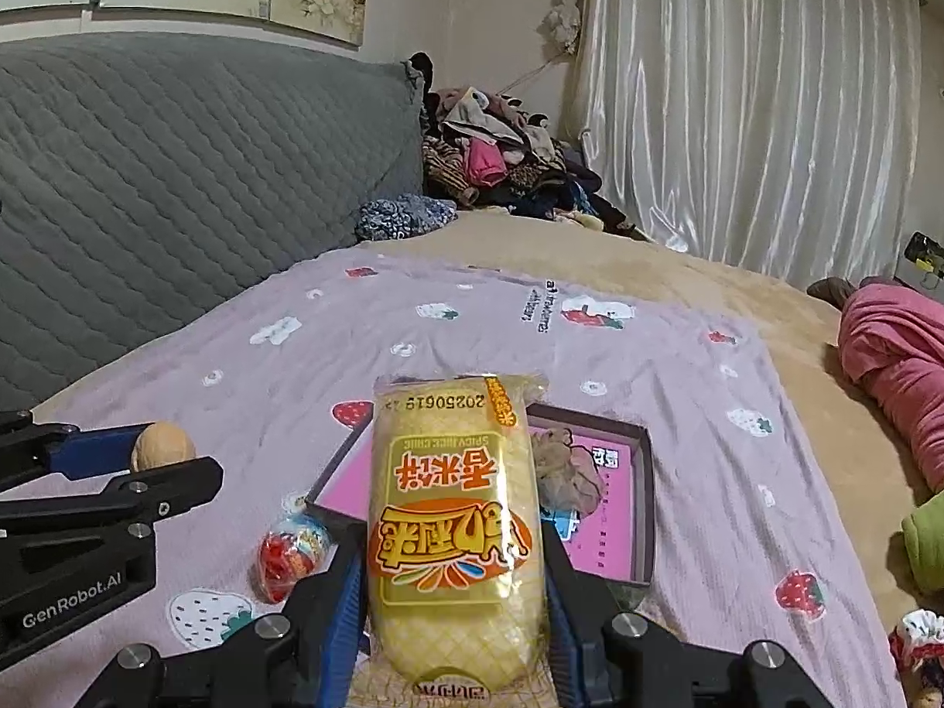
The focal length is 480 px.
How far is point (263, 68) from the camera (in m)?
0.833
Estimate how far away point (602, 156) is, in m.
2.181
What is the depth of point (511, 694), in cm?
8.4
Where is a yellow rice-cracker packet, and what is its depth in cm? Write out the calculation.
Position in the image: (455, 543)
Opposite edges: (368, 548), (540, 541)
Size in pixels = sqrt((540 - 368)^2 + (548 - 541)^2) = 172 px
Actual size: about 3.7 cm
Depth = focal length * actual size / size in pixels = 480 * 3.7 / 172 = 10.3 cm
